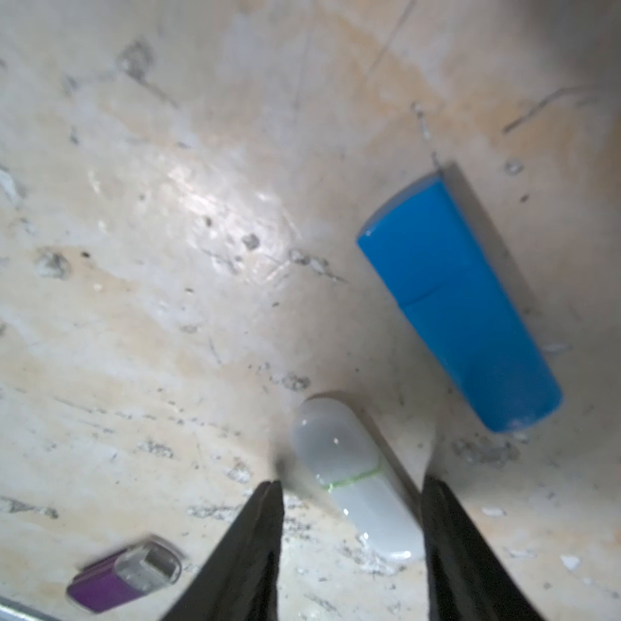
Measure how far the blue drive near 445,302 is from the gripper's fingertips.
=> 64 mm
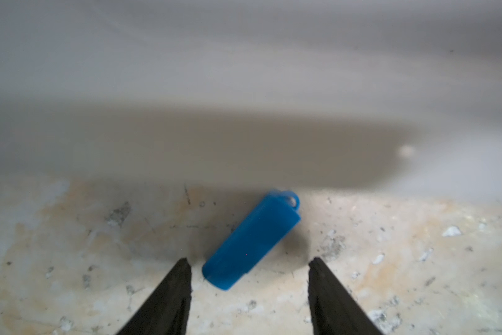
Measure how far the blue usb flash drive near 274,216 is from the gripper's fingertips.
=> 26 mm
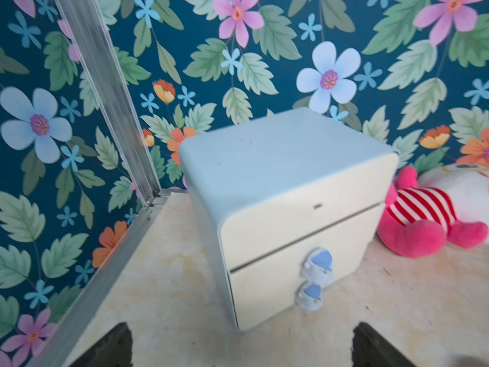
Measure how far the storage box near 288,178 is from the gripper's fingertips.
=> 104 mm
